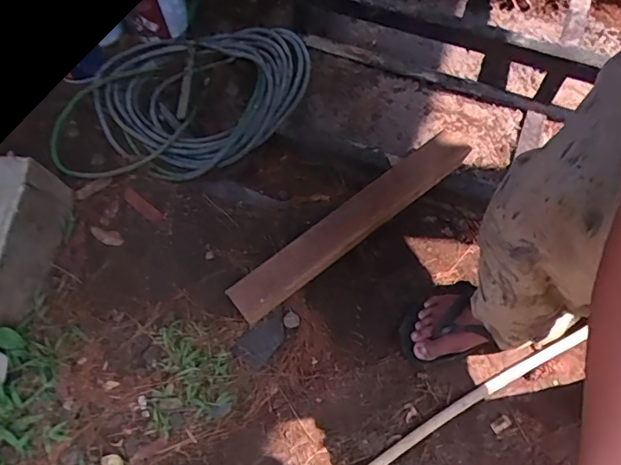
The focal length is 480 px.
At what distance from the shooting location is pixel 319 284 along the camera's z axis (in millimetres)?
868

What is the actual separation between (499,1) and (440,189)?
623mm

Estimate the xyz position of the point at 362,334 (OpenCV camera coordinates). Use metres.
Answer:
(0.090, 0.177, 0.829)

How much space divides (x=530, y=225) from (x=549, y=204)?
3.7 cm

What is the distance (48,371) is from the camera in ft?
2.574

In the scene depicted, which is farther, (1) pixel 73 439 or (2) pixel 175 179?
(2) pixel 175 179

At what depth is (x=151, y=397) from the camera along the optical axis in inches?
30.66

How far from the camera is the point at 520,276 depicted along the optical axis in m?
0.549

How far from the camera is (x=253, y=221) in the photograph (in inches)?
37.47

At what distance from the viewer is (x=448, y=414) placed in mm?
754

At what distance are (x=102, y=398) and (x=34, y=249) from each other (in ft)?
0.948

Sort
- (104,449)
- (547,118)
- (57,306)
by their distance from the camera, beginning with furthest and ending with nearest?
(547,118), (57,306), (104,449)

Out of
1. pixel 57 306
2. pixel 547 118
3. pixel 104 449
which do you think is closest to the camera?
pixel 104 449

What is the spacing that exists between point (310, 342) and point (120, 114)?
2.329 feet

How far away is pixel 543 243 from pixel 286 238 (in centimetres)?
53.6

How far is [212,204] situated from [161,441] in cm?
43.9

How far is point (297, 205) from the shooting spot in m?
0.960

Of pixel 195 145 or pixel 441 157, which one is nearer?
pixel 441 157

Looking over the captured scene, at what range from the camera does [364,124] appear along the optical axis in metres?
0.979

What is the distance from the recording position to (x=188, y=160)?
99.7cm

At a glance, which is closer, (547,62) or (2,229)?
(2,229)

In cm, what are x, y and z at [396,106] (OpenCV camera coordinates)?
(18.1, -26.6, 101.3)

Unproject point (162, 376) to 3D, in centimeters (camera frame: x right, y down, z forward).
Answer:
(-24.7, 24.1, 79.9)
